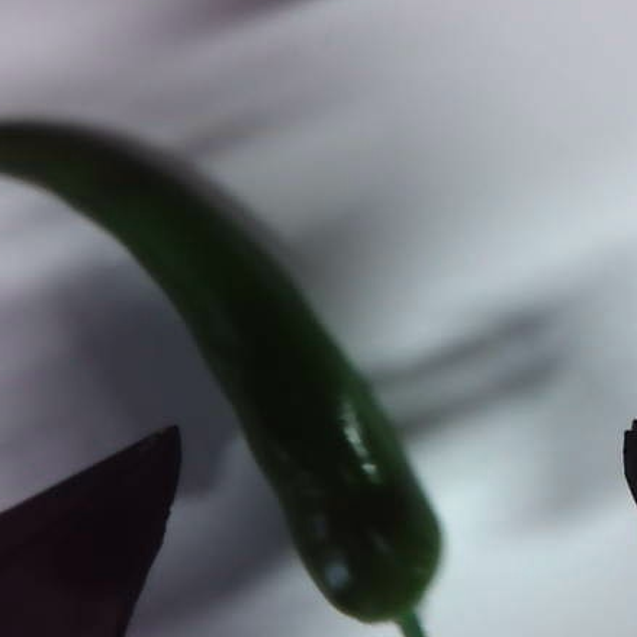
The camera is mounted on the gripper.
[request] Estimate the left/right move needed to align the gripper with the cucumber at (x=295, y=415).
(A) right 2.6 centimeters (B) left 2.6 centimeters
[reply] B
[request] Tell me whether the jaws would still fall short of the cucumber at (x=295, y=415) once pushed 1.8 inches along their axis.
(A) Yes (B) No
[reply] B
